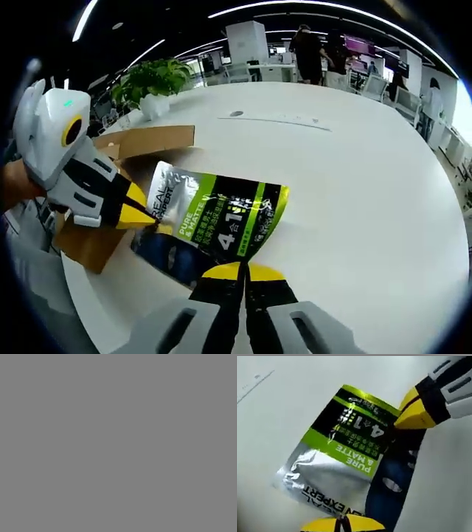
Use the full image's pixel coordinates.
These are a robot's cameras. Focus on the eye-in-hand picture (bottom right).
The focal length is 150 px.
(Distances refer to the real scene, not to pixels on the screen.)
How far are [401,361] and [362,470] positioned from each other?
0.286 m

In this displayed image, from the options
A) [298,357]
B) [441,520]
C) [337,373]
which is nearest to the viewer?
[441,520]

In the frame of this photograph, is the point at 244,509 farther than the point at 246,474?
No

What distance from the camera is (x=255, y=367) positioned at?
0.334 meters

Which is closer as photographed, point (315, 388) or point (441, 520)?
point (441, 520)

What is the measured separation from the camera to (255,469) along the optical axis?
0.543 ft

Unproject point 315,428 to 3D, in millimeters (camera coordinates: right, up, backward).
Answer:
(-42, 17, -154)

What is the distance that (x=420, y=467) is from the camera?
16.4cm

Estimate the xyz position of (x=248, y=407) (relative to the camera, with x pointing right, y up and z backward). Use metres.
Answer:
(-0.205, 0.076, -0.233)

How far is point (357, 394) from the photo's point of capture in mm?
176

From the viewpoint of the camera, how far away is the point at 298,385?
25.3cm

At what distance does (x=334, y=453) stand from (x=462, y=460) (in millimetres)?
171

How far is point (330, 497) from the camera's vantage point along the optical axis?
0.466ft

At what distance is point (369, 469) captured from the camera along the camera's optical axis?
0.150 m

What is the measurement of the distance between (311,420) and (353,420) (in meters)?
0.074

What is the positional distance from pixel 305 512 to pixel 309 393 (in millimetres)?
189

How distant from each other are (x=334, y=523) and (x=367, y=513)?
0.179ft

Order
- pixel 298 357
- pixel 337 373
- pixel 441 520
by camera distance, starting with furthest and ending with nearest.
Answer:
pixel 298 357, pixel 337 373, pixel 441 520

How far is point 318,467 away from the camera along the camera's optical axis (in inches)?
5.72

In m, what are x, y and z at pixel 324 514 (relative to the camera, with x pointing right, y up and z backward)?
(-0.030, -0.072, -0.139)

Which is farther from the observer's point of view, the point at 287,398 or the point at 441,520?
the point at 287,398

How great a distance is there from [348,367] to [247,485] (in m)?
0.278

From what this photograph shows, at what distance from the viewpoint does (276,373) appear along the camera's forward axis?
0.949 ft
